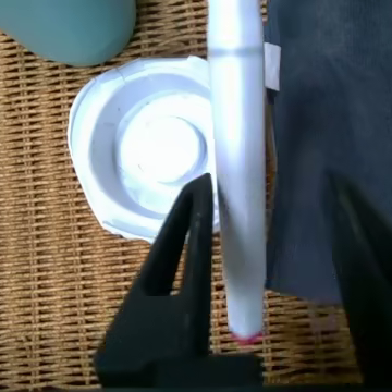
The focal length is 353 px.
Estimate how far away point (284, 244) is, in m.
0.157
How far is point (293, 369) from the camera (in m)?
0.203
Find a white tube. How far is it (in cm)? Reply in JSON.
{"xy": [235, 163], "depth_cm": 10.7}
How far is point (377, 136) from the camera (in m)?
0.162
